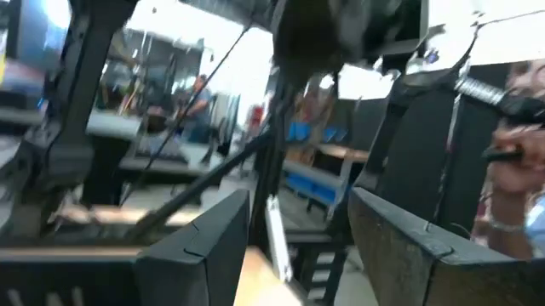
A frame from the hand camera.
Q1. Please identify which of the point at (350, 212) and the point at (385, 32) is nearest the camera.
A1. the point at (350, 212)

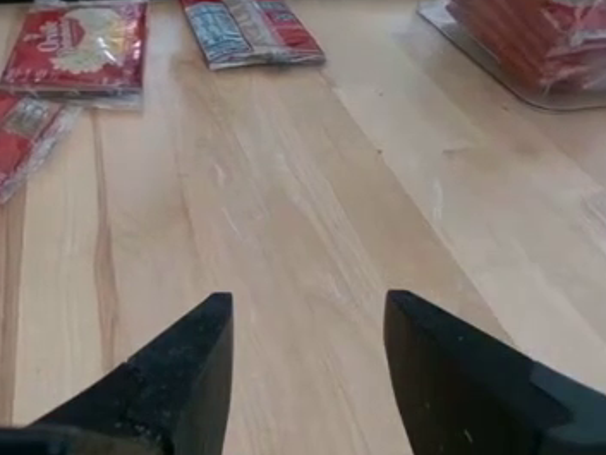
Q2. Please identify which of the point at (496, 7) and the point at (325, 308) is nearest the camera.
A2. the point at (325, 308)

